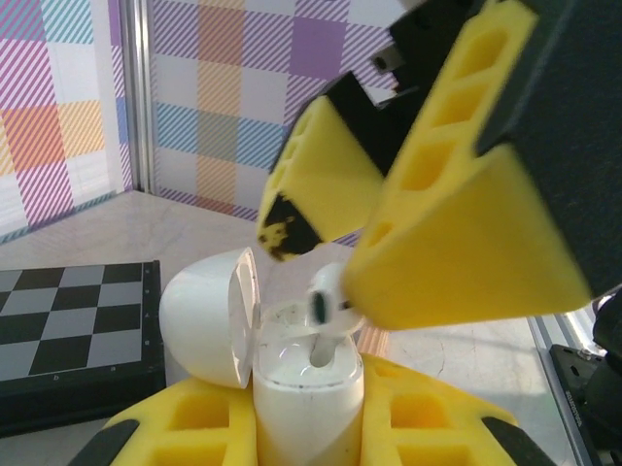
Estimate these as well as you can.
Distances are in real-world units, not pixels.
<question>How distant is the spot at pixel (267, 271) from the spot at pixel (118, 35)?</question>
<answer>approximately 0.514 metres</answer>
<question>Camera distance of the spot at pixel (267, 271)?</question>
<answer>approximately 0.546 metres</answer>
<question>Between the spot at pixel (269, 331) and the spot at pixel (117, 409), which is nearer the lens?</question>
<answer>the spot at pixel (269, 331)</answer>
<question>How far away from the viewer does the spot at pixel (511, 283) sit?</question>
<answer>approximately 0.063 metres</answer>
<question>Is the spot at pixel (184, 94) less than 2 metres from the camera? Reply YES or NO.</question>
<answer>YES</answer>
